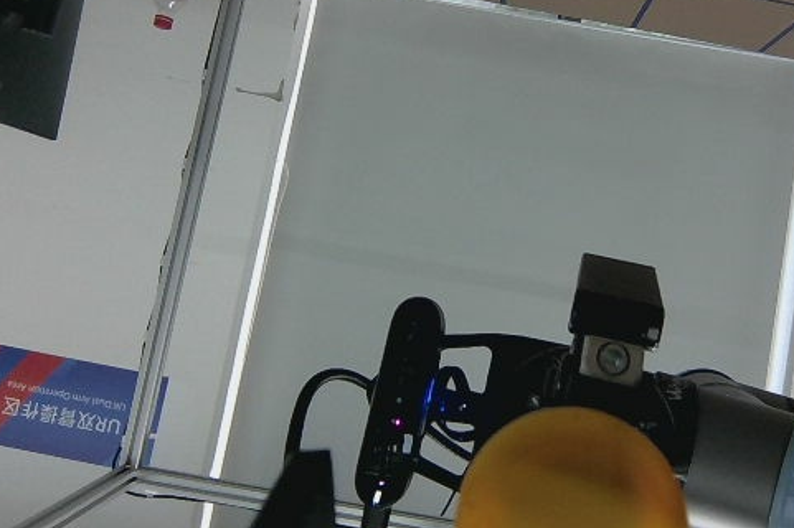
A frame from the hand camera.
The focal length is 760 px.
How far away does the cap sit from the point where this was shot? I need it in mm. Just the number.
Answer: 136
